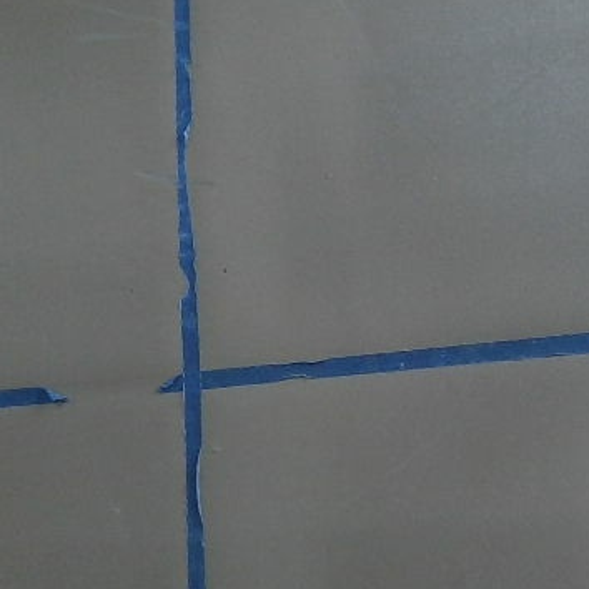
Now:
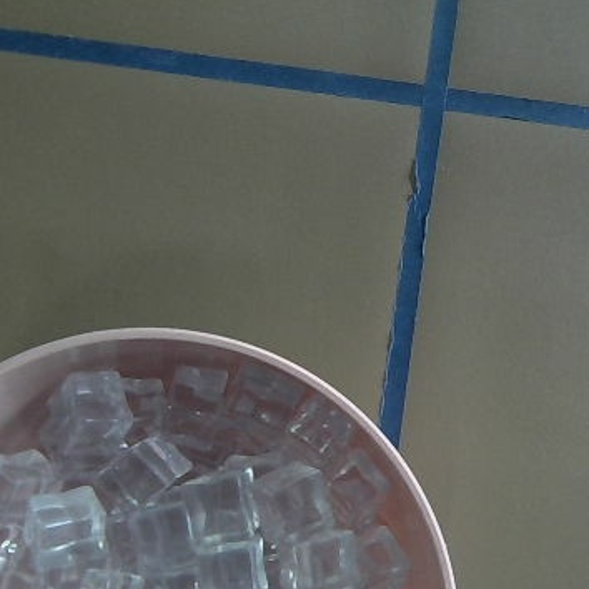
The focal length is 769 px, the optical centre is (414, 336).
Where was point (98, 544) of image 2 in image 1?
out of view
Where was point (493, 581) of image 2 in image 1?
out of view
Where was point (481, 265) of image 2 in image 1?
out of view
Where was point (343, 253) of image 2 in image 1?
out of view
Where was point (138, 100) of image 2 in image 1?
out of view
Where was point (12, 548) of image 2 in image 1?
out of view
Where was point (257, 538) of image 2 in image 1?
out of view
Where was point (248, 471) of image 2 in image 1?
out of view
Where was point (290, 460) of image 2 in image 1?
out of view
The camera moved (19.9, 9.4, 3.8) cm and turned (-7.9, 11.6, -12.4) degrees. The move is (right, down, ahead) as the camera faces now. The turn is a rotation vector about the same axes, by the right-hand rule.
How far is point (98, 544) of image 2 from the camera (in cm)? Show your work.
Match in image 1: out of view, so can't triangulate
Depth by eye ≈ 29.0 cm
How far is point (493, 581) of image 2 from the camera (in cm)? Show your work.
Match in image 1: out of view, so can't triangulate
Depth by eye ≈ 34.9 cm
